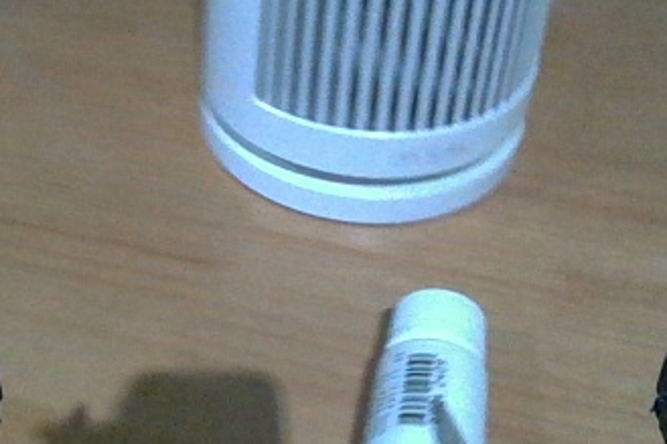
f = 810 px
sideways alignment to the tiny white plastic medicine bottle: 1.2 inches to the right
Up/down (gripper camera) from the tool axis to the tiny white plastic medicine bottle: down
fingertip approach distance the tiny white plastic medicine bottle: 2.2 inches
